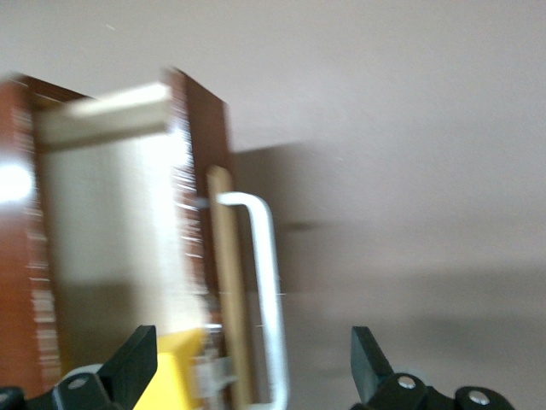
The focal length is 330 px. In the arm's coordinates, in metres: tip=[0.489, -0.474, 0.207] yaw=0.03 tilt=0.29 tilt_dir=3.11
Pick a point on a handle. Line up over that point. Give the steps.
Handle: pixel (258, 209)
Going straight down, the gripper lands at: (321, 250)
Error right in the image: about -0.021 m
Error up in the image: about 0.057 m
Image right, in the arm's axes = (cos(yaw), sin(yaw)) = (cos(0.03), sin(0.03)) = (1.000, 0.030)
Image up, in the arm's axes = (-sin(yaw), cos(yaw)) = (-0.030, 1.000)
Move = error right * image right + error up * image up = -0.021 * (1.000, 0.030) + 0.057 * (-0.030, 1.000) = (-0.023, 0.056) m
Goal = tip + move = (0.489, -0.474) + (-0.023, 0.056) = (0.466, -0.418) m
Distance to move = sqrt((-0.023)^2 + 0.056^2) = 0.061 m
Lined up already (within 0.02 m)? 0.061 >= 0.02, so no
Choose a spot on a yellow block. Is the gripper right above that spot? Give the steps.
Yellow block: pixel (171, 389)
Going straight down, the gripper lands at: (321, 250)
Error right in the image: about -0.080 m
Error up in the image: about -0.069 m
Image right, in the arm's axes = (cos(yaw), sin(yaw)) = (cos(0.03), sin(0.03)) = (1.000, 0.030)
Image up, in the arm's axes = (-sin(yaw), cos(yaw)) = (-0.030, 1.000)
Move = error right * image right + error up * image up = -0.080 * (1.000, 0.030) + (-0.069) * (-0.030, 1.000) = (-0.078, -0.071) m
Goal = tip + move = (0.489, -0.474) + (-0.078, -0.071) = (0.411, -0.545) m
Distance to move = sqrt((-0.078)^2 + (-0.071)^2) = 0.105 m
Lined up (within 0.02 m)? 0.105 >= 0.02, so no
